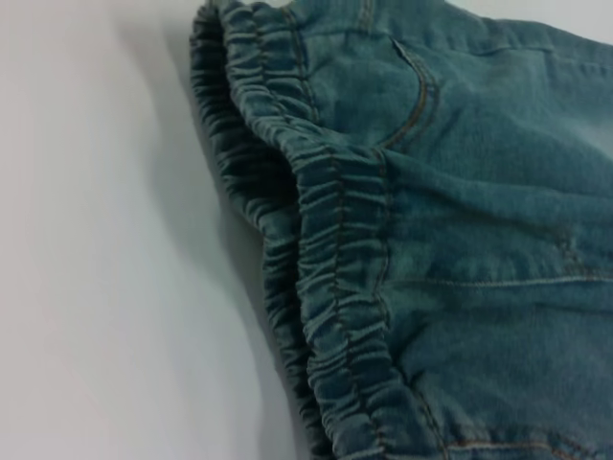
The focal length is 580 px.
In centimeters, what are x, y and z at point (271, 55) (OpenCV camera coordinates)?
(-1.2, -7.8, 25.8)

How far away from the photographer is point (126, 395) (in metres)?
0.193

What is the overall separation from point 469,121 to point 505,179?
0.038 metres

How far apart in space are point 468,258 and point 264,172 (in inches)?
4.02

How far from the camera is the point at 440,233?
257 millimetres

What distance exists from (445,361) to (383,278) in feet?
0.145

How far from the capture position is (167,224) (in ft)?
0.738

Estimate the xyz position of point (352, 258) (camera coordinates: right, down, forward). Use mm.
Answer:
(21, 10, 229)

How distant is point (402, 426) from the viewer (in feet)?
0.693

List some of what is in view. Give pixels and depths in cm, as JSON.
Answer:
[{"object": "elastic waistband", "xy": [335, 249], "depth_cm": 22.3}]

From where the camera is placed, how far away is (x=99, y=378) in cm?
19.1

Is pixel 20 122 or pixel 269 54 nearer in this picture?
pixel 20 122

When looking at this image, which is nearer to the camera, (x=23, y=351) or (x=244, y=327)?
(x=23, y=351)

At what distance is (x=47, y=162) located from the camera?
0.212 m

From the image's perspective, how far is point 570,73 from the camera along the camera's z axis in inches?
17.18

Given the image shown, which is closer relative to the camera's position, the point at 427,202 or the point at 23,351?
the point at 23,351

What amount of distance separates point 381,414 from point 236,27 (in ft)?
0.542

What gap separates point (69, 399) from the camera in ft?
0.603
